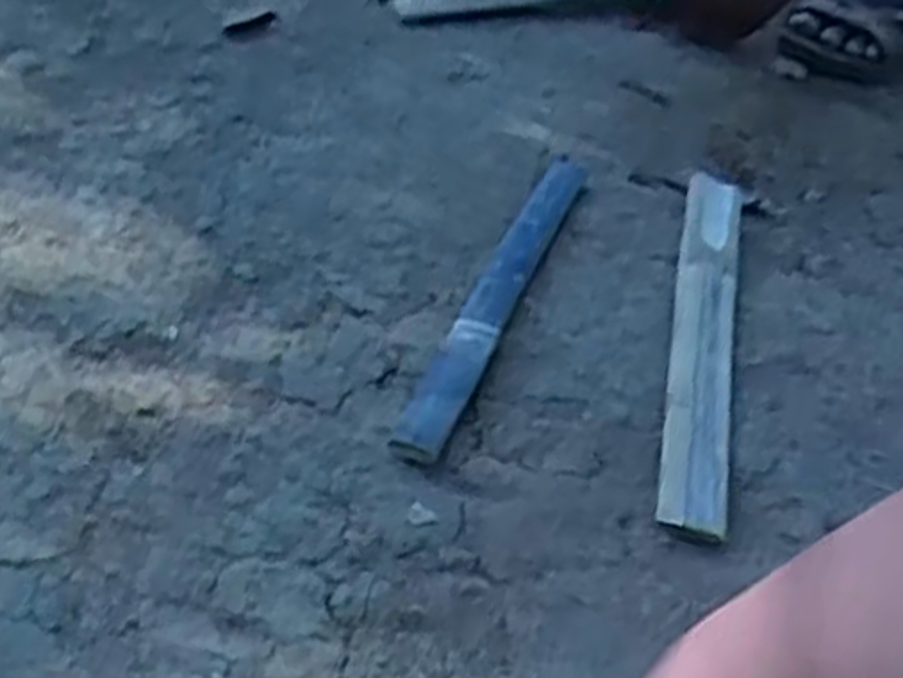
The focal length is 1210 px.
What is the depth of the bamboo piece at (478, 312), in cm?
82.5
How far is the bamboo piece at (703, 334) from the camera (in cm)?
82.2
